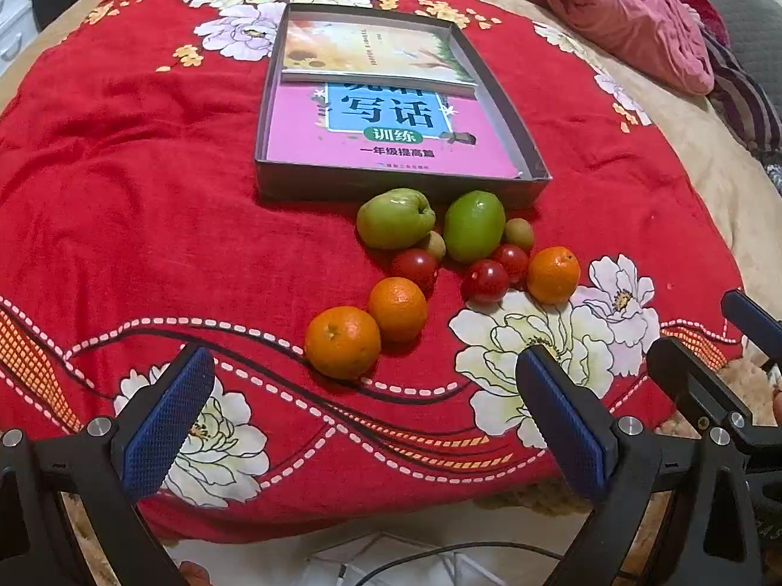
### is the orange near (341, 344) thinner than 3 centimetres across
No

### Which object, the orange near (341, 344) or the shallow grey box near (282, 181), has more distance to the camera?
It would be the shallow grey box.

